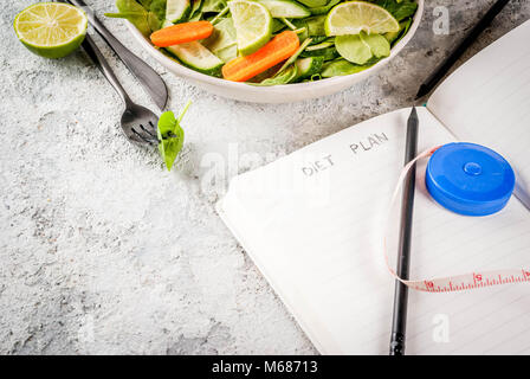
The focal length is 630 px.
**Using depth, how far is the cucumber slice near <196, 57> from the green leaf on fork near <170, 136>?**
5.5 centimetres

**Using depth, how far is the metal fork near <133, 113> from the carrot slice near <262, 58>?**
9.6 centimetres

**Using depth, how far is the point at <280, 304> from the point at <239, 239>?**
4.6 centimetres

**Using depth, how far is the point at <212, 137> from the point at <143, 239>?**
8.7 centimetres

